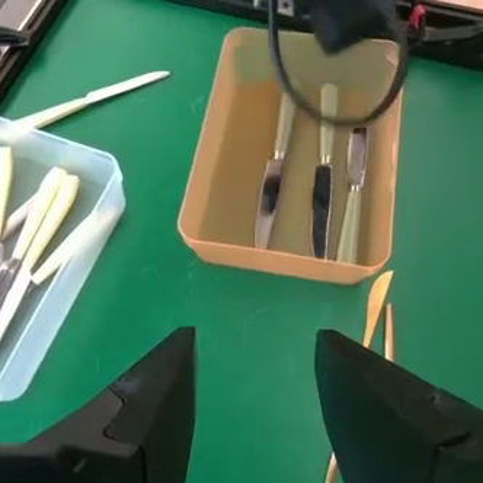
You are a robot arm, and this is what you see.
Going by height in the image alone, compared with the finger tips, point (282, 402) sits lower.
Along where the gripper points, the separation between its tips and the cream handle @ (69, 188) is 40.8 centimetres.
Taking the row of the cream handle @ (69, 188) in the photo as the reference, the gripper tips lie below it.
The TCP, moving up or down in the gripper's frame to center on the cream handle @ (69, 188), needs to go 3.8 centimetres down.
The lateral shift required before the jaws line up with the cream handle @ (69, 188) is 16.7 centimetres left.
